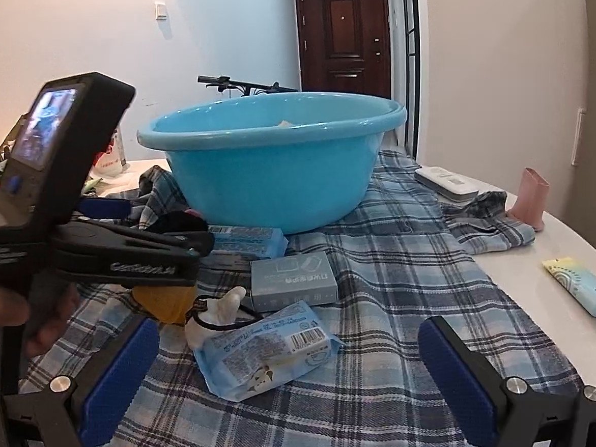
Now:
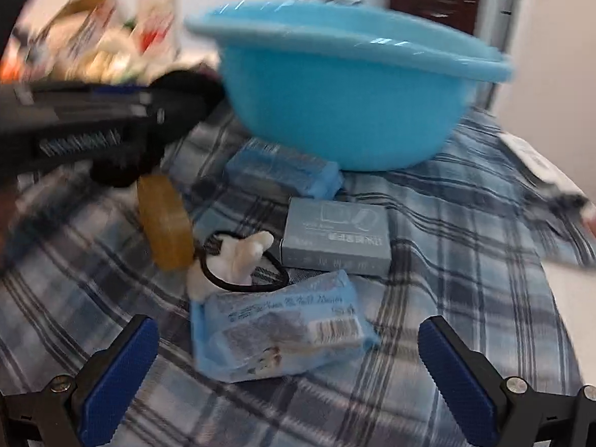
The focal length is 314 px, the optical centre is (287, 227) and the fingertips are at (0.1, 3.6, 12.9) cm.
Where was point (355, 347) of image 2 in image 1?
[325, 350]
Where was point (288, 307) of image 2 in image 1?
[267, 330]
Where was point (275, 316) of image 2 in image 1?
[258, 339]
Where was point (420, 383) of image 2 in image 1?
[386, 367]
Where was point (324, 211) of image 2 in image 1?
[278, 265]
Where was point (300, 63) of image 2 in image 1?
[238, 156]
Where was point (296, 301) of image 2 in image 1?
[272, 326]
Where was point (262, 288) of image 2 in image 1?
[245, 324]
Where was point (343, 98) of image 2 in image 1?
[277, 177]
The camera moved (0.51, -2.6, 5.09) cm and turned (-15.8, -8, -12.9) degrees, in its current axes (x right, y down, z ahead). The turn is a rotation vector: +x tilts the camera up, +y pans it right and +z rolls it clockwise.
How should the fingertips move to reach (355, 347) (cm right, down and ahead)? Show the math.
In image 1: (325, 350)
Lens distortion: small
Corrected for the turn = (325, 350) rotated by (15.8, 8, 12.9) degrees = (348, 270)
Disparity in y = 270 - 347 = -77 px
Pixels from centre = 270 - 227 = 43 px
Depth = (focal length × move down - pixels from centre × move ahead) / disparity = (314 × (-2.6) - 43 × 5.09) / (-77) = (-816.4 - 218.87) / (-77) = -1035.27 / (-77) = 13.4 cm
Right of the camera ≈ 3.1 cm
Down from the camera ≈ 5.6 cm
From the fingertips = (right, down, depth) - fingertips = (3.1, 5.6, 13.4) - (0.1, 3.6, 12.9) = (3.0, 2.0, 0.5) cm
Between the fingers? no
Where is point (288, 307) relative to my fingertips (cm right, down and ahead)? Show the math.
In image 1: (267, 330)
Lens distortion: small
Corrected for the turn = (267, 330) rotated by (15.8, 8, 12.9) degrees = (299, 239)
Disparity in y = 239 - 307 = -68 px
Pixels from centre = 239 - 227 = 12 px
Depth = (focal length × move down - pixels from centre × move ahead) / disparity = (314 × (-2.6) - 12 × 5.09) / (-68) = (-816.4 - 61.08) / (-68) = -877.48 / (-68) = 12.9 cm
Right of the camera = (x - centre x) × depth / focal length = (288 - 287) × 12.9 / 314 = 0.0 cm
Down from the camera = (y - centre y) × depth / focal length = (307 - 227) × 12.9 / 314 = 3.3 cm
From the fingertips = (right, down, depth) - fingertips = (0.0, 3.3, 12.9) - (0.1, 3.6, 12.9) = (-0.1, -0.3, 0.0) cm
Between the fingers? yes
